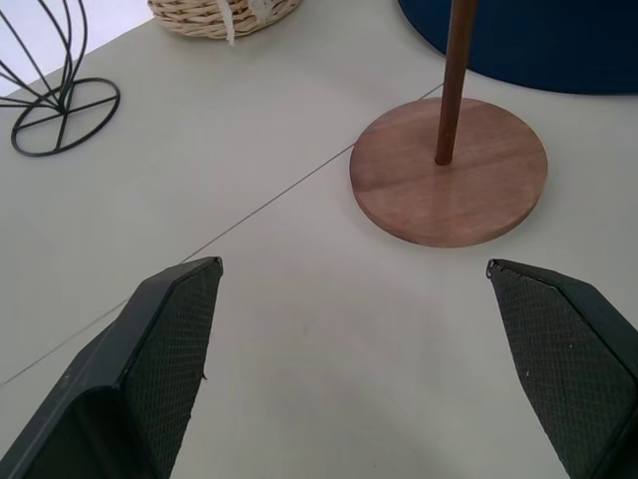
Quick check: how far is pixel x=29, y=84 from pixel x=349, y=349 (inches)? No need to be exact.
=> 19 inches
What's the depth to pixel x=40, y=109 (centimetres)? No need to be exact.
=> 42 centimetres
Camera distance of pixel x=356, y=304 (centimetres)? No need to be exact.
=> 23 centimetres
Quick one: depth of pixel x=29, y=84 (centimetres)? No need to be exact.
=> 46 centimetres
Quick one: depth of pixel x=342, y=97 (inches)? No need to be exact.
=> 13 inches
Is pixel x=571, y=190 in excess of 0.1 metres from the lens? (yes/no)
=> yes
